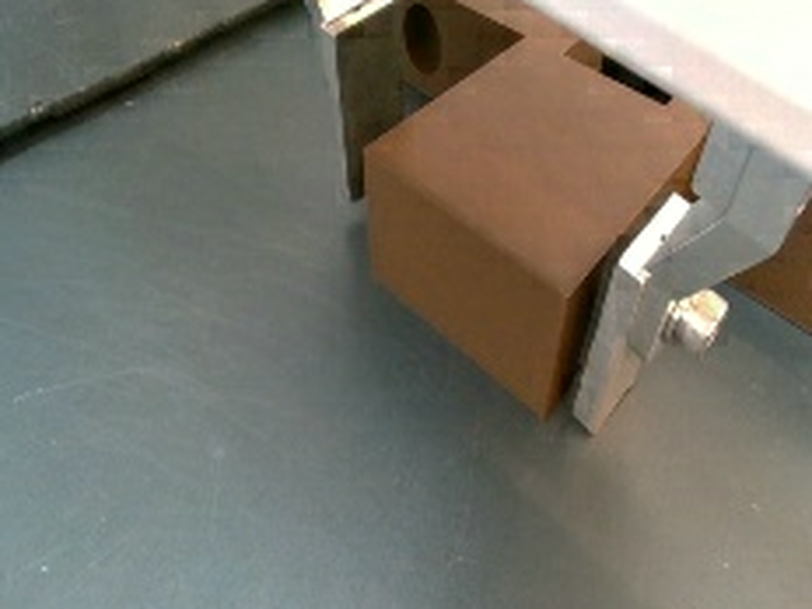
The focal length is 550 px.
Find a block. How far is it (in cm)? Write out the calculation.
Location: (495, 208)
Edges: (387, 137), (608, 258)
Apparent span = sqrt((608 - 387)^2 + (258 - 137)^2) = 252 px
Physical span ≈ 5.9 cm
Distance = focal length * physical span / apparent span = 550 * 5.9 / 252 = 12.9 cm
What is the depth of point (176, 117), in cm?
19.8
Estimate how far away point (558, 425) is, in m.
0.132
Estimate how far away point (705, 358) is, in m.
0.144
